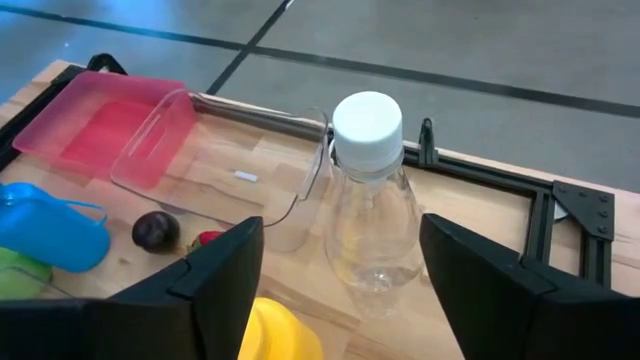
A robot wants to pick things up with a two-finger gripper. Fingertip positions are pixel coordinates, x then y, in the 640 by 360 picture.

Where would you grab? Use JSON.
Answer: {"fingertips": [[133, 257], [191, 221]]}

